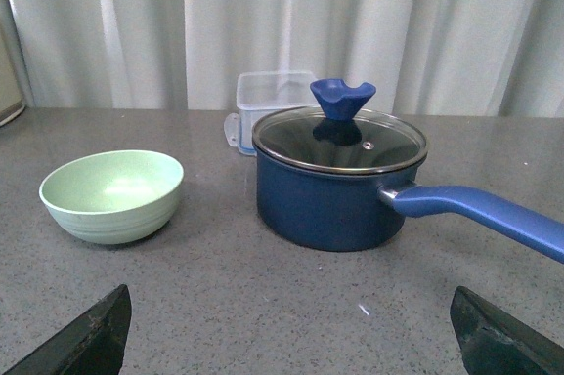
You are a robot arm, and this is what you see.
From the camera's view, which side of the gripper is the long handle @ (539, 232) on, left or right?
right
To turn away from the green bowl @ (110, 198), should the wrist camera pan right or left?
right
